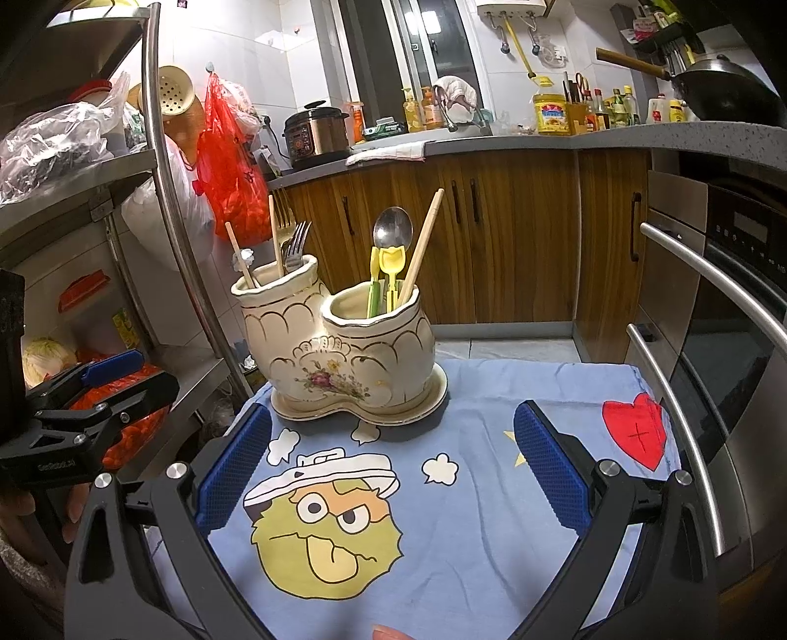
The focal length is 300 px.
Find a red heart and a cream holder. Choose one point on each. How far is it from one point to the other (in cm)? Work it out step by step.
Red heart: pixel (635, 427), depth ≈ 19.3 cm
Cream holder: pixel (326, 358), depth ≈ 24.3 cm
Gap in the image plane ≈ 28.0 cm
Depth gap = 24.3 − 19.3 = 5.0 cm
Distance = √(gap in the image plane² + depth gap²) = √(28.0² + 5.0²) = 28.4 cm
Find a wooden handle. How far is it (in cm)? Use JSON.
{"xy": [427, 227], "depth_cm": 24.8}
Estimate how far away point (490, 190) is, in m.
0.901
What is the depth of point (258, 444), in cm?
9.8
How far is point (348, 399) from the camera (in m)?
0.273
